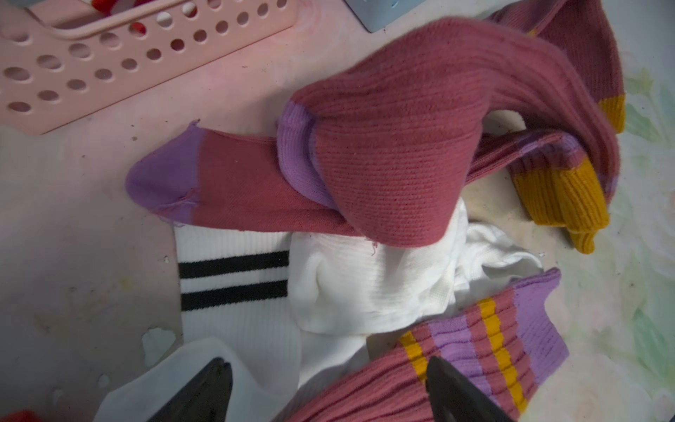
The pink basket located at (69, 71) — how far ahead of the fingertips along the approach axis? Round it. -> 8 centimeters along the approach axis.
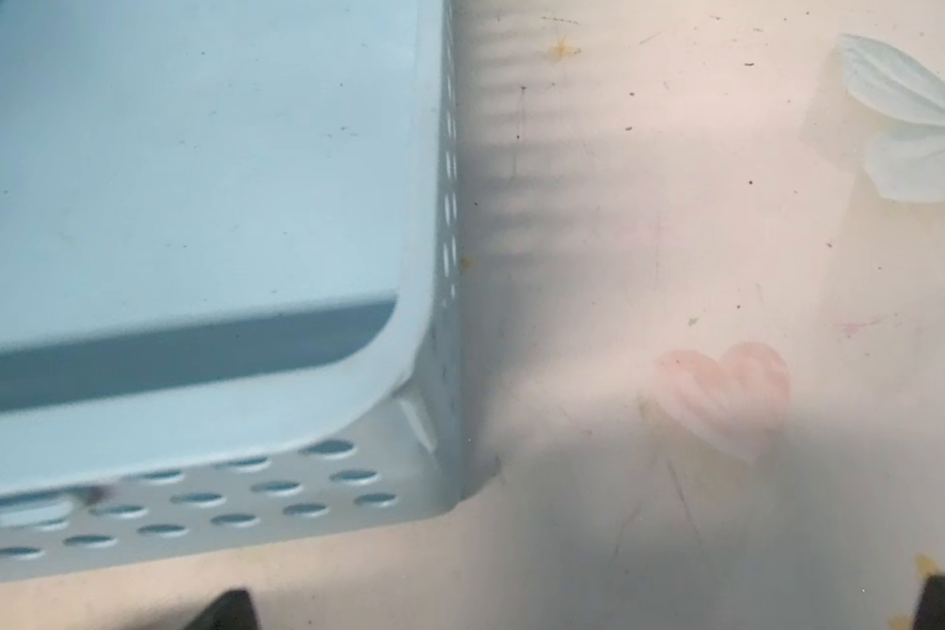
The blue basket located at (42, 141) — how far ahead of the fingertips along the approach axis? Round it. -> 16 centimeters along the approach axis.
